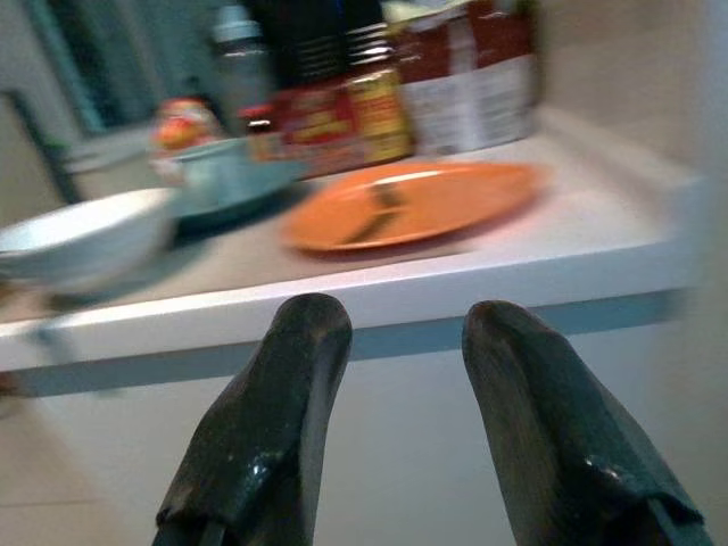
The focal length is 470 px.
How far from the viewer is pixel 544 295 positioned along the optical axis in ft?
0.924

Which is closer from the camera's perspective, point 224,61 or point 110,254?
point 110,254

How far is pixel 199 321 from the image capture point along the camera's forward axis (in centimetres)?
33.6

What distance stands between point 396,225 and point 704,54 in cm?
22.1

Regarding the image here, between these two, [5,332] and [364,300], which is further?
[5,332]

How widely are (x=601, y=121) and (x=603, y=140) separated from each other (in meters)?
0.018

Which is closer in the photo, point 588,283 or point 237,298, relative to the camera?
point 588,283

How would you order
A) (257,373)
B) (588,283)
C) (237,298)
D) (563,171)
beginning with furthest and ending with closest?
1. (563,171)
2. (237,298)
3. (588,283)
4. (257,373)

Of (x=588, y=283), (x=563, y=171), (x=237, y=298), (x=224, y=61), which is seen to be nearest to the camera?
(x=588, y=283)

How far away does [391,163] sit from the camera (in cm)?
62.0

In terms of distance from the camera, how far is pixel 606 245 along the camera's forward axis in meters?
0.276

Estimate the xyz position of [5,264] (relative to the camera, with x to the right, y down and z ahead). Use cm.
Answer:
(-25.1, -0.7, 31.6)

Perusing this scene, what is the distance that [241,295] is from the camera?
0.334 meters

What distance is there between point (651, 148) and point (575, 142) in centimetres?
15.7

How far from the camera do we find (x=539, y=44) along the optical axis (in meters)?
0.535

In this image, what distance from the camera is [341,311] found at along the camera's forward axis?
96 mm

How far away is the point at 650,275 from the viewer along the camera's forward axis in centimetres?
26.9

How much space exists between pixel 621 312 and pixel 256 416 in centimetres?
28.1

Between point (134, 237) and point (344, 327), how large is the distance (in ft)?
1.098

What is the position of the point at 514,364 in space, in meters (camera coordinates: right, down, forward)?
(0.023, 0.014, 0.074)

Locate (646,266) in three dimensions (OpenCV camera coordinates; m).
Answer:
(0.160, -0.004, 0.267)

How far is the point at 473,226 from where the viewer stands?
0.343 meters

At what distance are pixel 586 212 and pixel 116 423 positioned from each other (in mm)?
440
